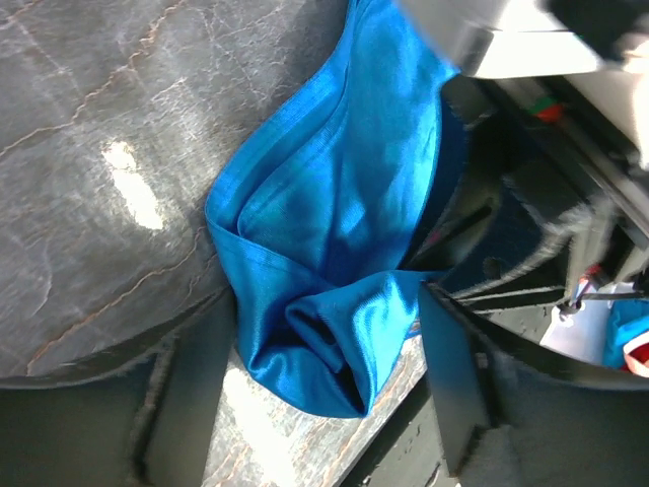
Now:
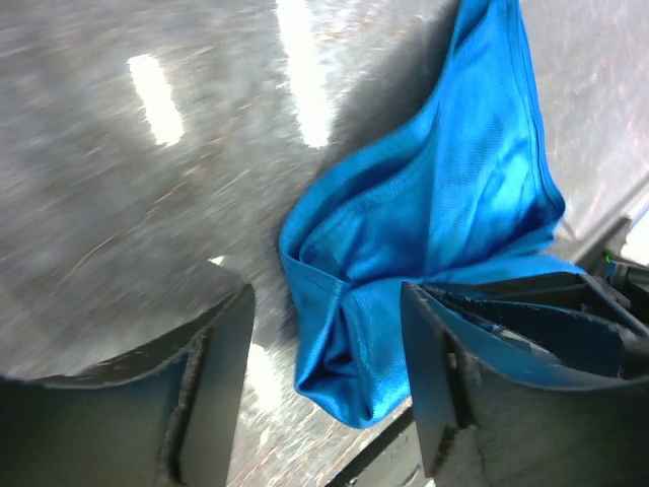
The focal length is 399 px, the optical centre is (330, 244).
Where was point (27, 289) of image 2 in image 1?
out of view
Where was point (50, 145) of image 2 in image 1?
out of view
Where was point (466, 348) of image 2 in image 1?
on the gripper
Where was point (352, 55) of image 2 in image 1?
out of view
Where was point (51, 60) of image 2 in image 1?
out of view
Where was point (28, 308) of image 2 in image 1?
out of view
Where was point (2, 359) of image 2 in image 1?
out of view
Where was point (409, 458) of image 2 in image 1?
[425, 454]
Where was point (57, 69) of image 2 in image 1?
out of view
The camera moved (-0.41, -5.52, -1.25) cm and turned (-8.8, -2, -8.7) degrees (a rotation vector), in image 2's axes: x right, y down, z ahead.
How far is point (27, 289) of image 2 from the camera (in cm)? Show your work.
In image 1: out of view, so can't triangulate
Depth ≈ 10.4 cm
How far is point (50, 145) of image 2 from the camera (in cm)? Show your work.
In image 1: out of view, so can't triangulate
Depth ≈ 9.6 cm
